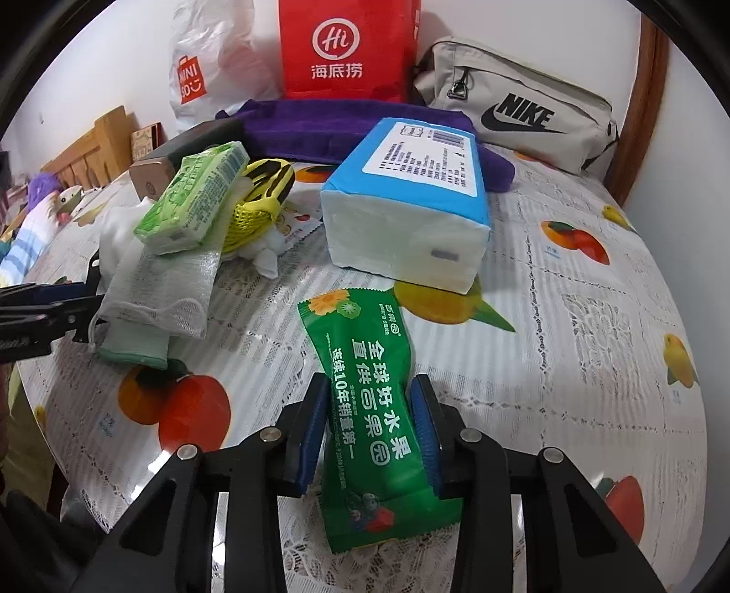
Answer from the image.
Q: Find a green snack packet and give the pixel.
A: <365, 402>
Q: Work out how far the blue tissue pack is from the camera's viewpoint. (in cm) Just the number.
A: 12.6
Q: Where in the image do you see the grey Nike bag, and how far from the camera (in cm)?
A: <515, 114>, 31.2 cm
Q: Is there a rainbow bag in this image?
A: nope
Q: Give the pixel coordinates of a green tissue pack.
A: <196, 200>
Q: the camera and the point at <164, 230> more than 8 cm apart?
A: yep
